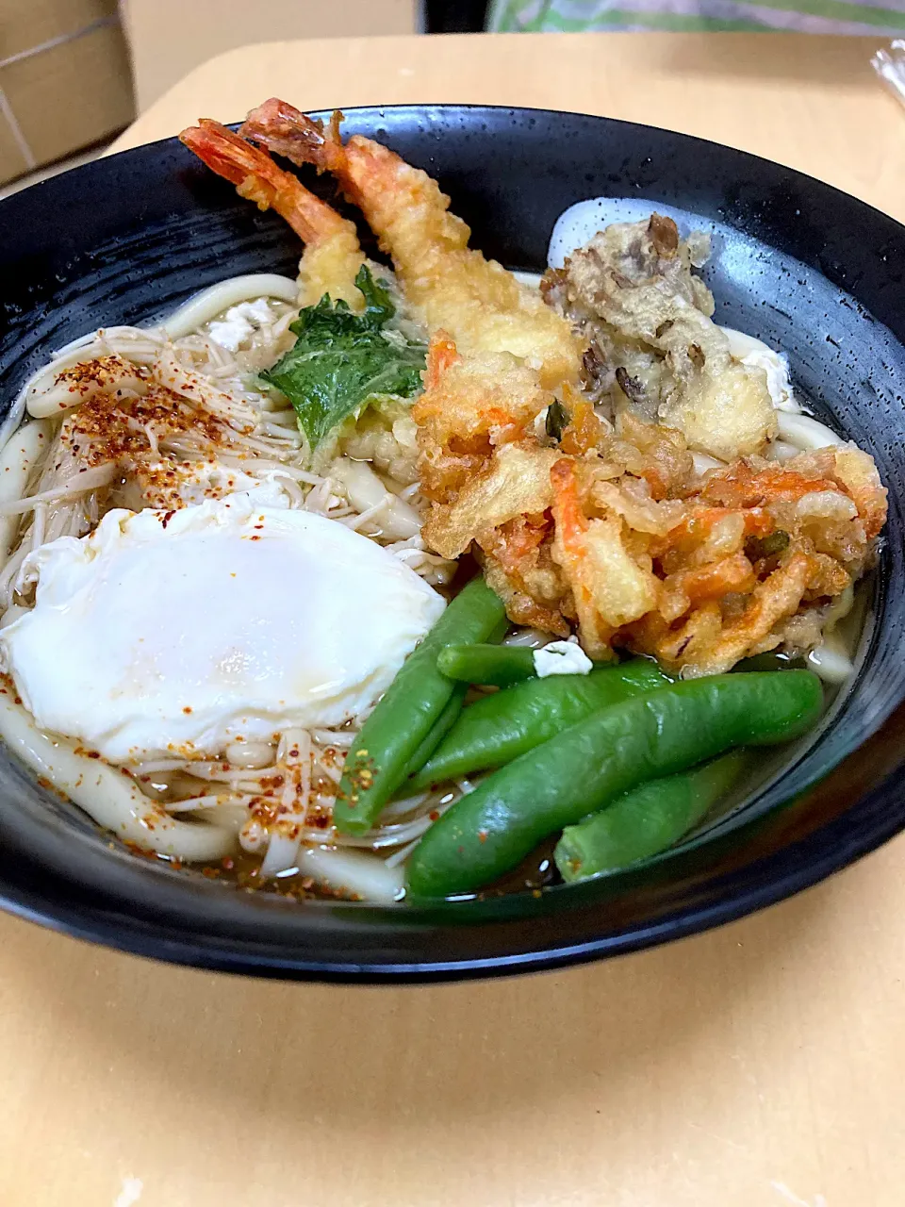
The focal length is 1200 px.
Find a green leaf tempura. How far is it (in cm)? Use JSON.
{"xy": [345, 361], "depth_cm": 26.5}
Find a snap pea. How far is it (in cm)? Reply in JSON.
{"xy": [603, 769], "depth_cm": 19.5}
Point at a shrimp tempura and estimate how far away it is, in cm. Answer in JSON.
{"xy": [427, 246], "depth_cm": 28.1}
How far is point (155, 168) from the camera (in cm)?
27.6
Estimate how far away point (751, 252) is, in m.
0.271
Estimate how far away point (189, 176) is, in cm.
27.9
